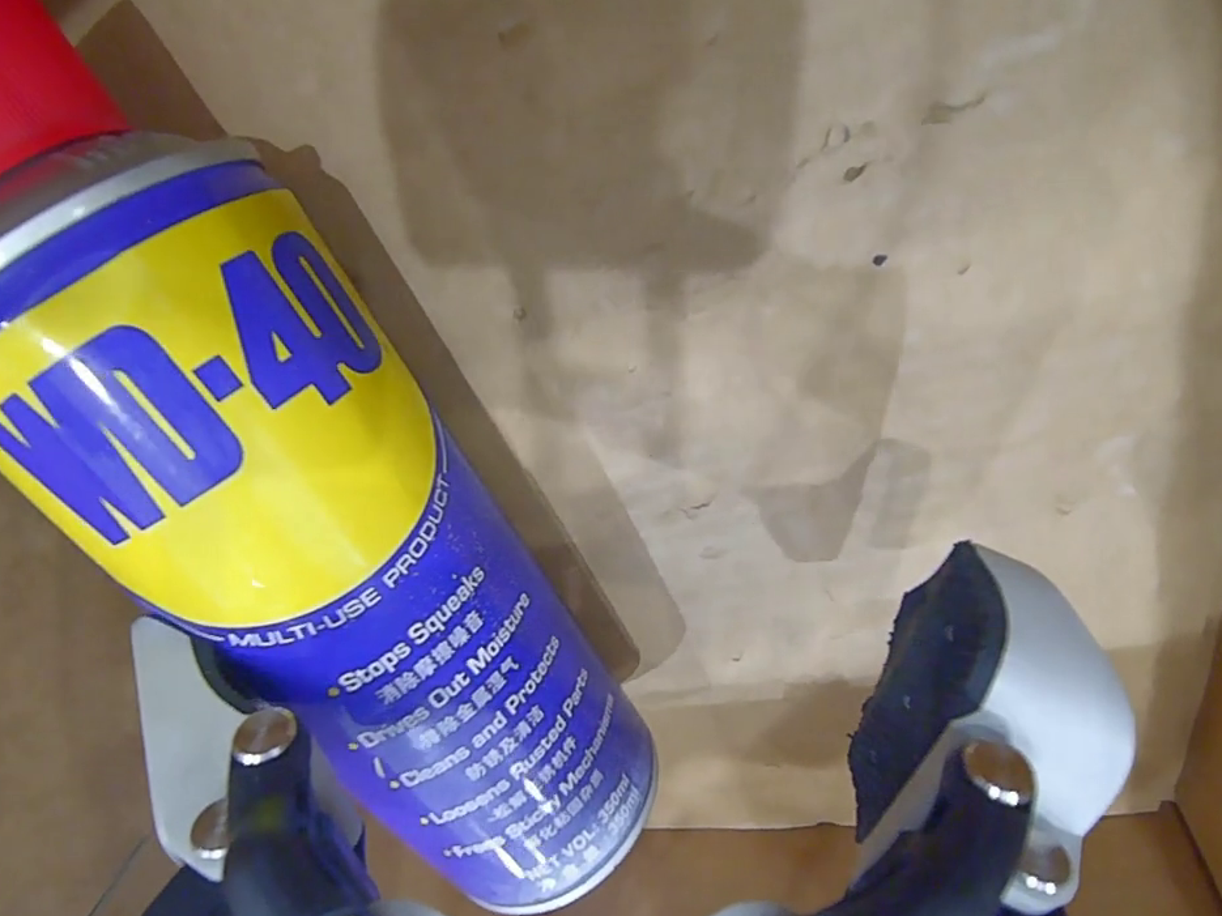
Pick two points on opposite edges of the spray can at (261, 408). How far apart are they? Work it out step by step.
Physical size ~ 5.5 cm
Opposite edges: (103, 567), (364, 306)
Size in the image = sqrt((364 - 103)**2 + (567 - 306)**2) = 369 px
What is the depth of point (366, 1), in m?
0.094
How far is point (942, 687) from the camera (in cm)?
8.2
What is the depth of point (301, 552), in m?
0.091
